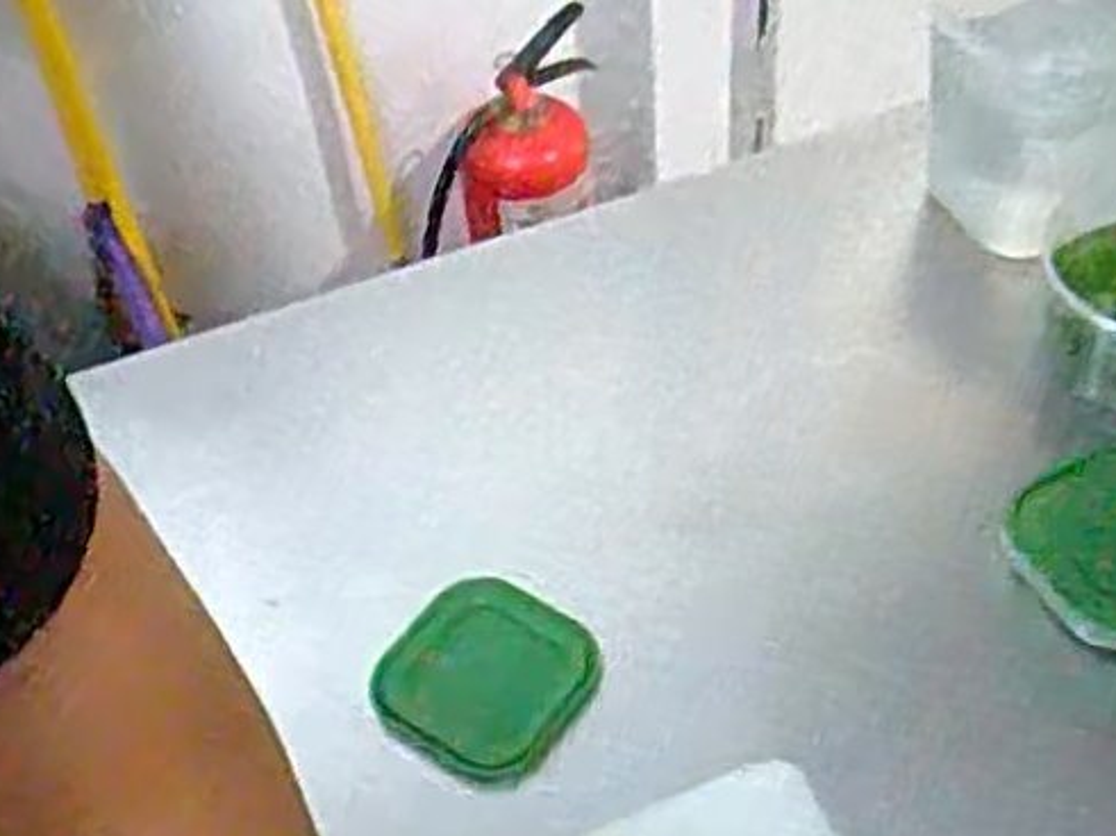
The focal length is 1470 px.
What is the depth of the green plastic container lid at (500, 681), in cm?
66.8
